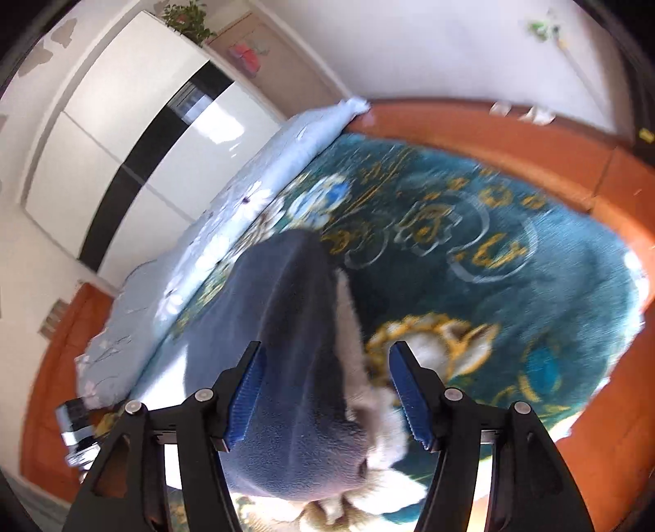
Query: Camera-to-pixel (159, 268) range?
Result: About 5.0 feet
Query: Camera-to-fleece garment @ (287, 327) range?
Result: About 0.5 feet
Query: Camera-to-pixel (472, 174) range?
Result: About 0.9 feet
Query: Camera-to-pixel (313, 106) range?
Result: About 9.3 feet
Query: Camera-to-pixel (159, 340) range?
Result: About 2.5 feet
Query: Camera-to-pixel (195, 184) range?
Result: About 5.4 feet
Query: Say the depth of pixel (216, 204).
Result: About 4.2 feet
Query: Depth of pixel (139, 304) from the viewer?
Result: About 4.1 feet
